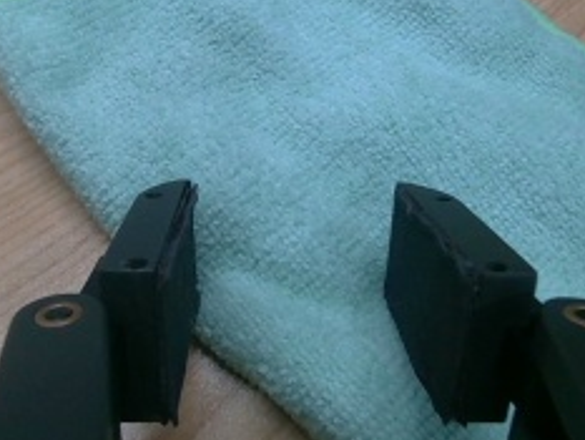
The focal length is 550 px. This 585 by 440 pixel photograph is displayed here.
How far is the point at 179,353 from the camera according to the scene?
0.080 meters

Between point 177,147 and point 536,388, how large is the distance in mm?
71

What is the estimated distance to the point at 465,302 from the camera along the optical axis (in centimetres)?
7.3

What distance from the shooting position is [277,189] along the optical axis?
10.2cm

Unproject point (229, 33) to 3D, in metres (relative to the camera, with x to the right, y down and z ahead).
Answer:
(-0.015, -0.044, 0.131)

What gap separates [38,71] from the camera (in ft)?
0.376

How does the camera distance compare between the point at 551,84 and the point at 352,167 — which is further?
the point at 551,84

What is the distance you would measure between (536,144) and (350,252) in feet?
0.151

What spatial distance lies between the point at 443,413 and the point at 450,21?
0.098 m

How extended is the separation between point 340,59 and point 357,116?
0.078 feet

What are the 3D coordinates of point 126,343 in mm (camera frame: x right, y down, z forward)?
(-23, 17, 73)

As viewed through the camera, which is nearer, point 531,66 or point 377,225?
point 377,225

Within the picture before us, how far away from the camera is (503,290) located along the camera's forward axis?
0.236ft

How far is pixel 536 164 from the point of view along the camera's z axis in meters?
0.110

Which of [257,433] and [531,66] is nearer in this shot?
[257,433]

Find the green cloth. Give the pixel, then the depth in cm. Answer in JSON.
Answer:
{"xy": [380, 124], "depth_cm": 11.1}

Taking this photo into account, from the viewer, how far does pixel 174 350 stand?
0.077m

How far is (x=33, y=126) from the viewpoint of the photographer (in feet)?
0.368
